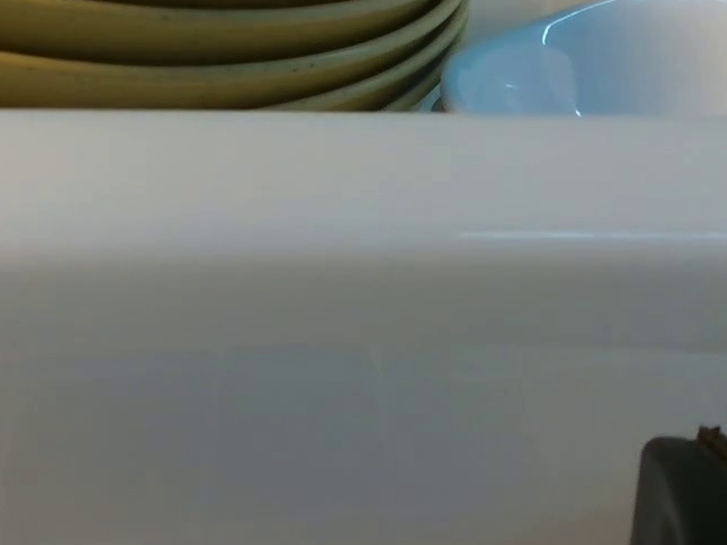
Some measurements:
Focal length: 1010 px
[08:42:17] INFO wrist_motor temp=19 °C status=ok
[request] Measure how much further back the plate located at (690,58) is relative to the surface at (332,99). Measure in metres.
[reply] 0.062 meters
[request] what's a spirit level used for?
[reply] it's used to check whether a surface is level or upright.
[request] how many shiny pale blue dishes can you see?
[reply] there's just one, in the top right.
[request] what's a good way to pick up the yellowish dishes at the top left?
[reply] lift them one at a time from the top by the rim, so the rest don't slide or knock together.
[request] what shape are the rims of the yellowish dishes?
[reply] they look curved, like parts of a circle.
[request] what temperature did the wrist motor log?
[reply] 19 °c
